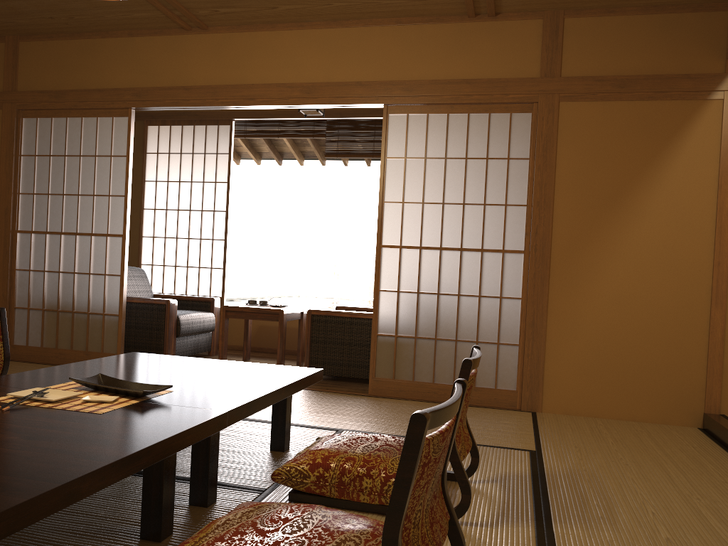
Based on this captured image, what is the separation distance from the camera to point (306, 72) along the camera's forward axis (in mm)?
4300

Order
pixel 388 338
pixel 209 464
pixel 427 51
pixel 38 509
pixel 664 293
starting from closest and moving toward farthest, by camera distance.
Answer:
1. pixel 38 509
2. pixel 209 464
3. pixel 664 293
4. pixel 427 51
5. pixel 388 338

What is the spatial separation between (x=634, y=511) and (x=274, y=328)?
431cm

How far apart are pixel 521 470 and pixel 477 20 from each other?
9.23 feet

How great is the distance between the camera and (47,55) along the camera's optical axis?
4788mm

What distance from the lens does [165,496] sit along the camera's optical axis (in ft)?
5.99

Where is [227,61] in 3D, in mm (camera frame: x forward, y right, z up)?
(4436, -958, 1577)

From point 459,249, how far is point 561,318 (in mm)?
772

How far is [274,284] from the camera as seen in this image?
1265cm

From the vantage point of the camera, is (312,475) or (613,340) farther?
(613,340)

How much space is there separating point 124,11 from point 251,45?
0.87 m

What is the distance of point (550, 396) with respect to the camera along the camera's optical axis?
393 centimetres

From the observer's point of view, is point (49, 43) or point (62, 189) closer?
point (49, 43)

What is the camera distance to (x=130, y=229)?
6.53 metres

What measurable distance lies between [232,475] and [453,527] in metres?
1.11

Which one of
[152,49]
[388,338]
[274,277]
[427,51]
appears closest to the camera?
[427,51]

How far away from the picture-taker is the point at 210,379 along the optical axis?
250cm

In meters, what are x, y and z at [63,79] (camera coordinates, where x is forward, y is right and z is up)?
(4.76, -2.27, 1.55)

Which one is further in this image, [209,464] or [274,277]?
[274,277]

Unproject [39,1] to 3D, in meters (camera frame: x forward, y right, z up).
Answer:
(4.18, -2.15, 1.88)

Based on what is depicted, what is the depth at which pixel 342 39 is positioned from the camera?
424 cm

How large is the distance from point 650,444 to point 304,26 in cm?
336

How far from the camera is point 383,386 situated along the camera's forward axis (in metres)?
4.19
